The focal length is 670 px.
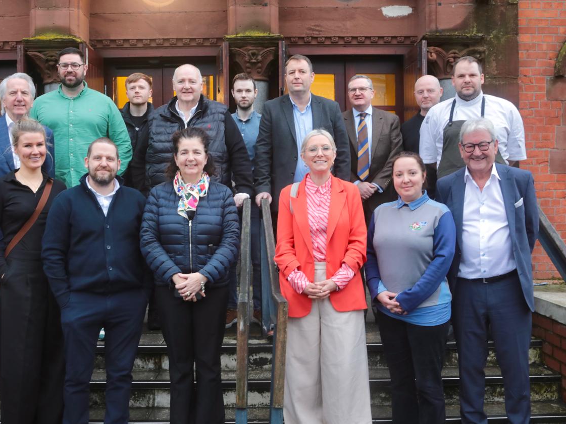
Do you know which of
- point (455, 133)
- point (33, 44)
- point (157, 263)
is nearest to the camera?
point (157, 263)

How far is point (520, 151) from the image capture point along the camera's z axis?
4622 mm

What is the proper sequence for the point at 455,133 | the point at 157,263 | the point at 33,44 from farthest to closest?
1. the point at 33,44
2. the point at 455,133
3. the point at 157,263

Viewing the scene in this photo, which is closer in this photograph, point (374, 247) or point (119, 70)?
point (374, 247)

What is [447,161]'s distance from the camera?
463 centimetres

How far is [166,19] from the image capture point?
7961 millimetres

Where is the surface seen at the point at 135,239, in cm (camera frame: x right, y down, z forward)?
(-86, 16, 384)

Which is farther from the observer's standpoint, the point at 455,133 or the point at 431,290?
the point at 455,133

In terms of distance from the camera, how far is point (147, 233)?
3735 mm

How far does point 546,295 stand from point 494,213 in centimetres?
150

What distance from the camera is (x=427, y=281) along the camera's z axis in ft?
11.9

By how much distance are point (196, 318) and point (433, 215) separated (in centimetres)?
146

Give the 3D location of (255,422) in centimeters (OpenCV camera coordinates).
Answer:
(-17, 128, 403)

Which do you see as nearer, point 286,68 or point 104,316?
point 104,316

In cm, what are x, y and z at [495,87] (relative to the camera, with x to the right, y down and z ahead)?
(239, -140, 765)

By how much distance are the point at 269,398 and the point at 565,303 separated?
210 cm

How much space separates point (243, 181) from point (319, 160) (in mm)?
957

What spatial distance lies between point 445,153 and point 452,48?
3.34m

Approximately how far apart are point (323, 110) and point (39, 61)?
3975 mm

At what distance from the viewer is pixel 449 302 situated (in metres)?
3.75

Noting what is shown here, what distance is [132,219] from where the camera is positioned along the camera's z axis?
383 centimetres

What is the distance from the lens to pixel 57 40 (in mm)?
7303

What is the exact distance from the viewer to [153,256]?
3.67m
